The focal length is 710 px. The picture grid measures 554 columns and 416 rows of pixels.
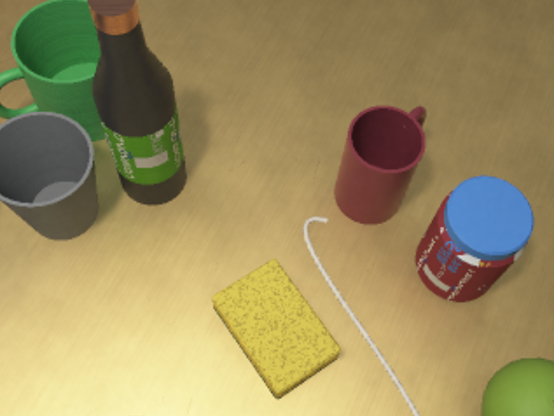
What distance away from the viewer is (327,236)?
0.65 metres

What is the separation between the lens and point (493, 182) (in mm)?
555

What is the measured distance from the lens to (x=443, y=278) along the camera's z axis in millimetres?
588

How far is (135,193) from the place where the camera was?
0.64m

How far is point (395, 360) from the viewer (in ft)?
1.96

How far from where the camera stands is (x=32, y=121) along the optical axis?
1.930 feet

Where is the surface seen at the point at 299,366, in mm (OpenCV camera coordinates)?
(19, 128, 565)

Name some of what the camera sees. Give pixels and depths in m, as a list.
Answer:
- mug (383, 149): 0.650 m
- jar (474, 238): 0.532 m
- cup (42, 172): 0.638 m
- bottle (135, 100): 0.519 m

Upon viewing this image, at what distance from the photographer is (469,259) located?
543 millimetres

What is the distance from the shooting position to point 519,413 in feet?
1.68
